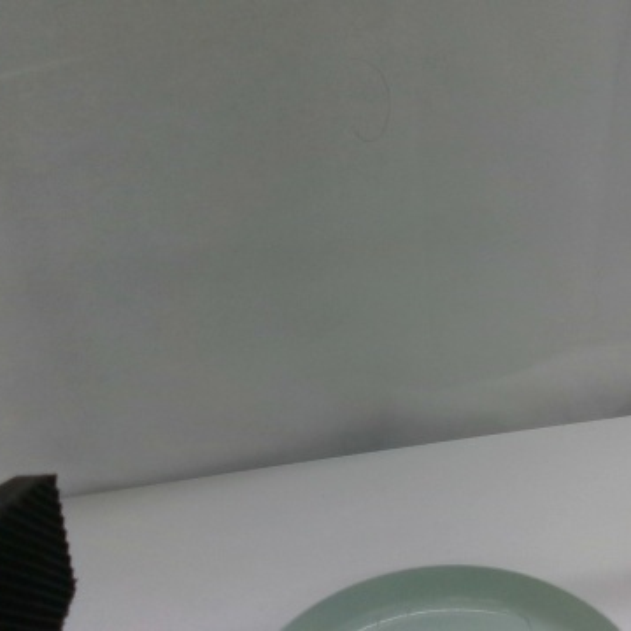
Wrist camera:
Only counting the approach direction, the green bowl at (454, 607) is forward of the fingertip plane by 236 mm.
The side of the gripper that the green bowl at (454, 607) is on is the right.
